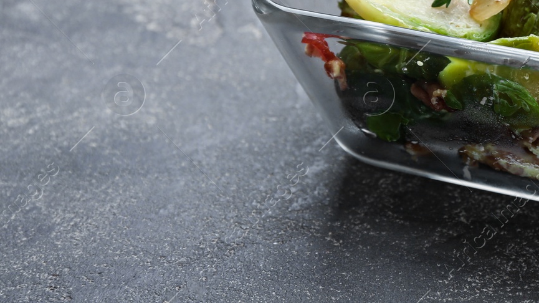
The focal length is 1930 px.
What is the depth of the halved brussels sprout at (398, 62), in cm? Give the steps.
Opposite edges: (348, 42), (449, 62)
Real size ~ 2.4 cm
Apparent size = sqrt((449 - 348)**2 + (62 - 42)**2) = 103 px
Depth = focal length * real size / apparent size = 1930 * 2.4 / 103 = 45.0 cm
